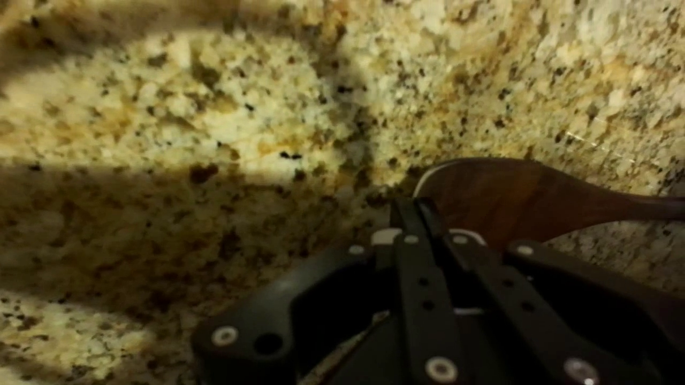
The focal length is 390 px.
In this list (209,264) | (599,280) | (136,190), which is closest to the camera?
(599,280)

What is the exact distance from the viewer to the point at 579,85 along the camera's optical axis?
19.3 cm

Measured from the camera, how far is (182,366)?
0.077 metres

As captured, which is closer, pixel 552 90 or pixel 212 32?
pixel 212 32

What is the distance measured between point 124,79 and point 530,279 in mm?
142

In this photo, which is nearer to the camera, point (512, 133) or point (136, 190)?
point (136, 190)

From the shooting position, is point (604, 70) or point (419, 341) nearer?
point (419, 341)

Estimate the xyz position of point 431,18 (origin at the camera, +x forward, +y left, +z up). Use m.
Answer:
(0.154, -0.034, 0.069)

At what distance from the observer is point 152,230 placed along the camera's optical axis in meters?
0.154

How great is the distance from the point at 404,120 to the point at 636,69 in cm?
13.0

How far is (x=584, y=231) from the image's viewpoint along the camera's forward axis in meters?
0.248

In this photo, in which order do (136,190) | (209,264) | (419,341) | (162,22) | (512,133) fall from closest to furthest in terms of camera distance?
(419,341), (162,22), (136,190), (209,264), (512,133)

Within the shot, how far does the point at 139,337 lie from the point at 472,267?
0.149m

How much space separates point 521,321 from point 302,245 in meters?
0.114

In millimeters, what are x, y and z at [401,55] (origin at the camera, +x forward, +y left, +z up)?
(157, -23, 55)

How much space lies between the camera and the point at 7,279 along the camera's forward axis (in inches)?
5.68

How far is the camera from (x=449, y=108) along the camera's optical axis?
17.5cm

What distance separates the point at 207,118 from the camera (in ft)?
0.470

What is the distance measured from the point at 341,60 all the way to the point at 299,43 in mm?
17

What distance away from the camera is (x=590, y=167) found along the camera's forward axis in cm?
22.3

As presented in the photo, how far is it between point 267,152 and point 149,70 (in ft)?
0.162

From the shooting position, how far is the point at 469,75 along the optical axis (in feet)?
0.561

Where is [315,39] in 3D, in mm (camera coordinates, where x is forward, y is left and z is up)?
(144, 11, 56)
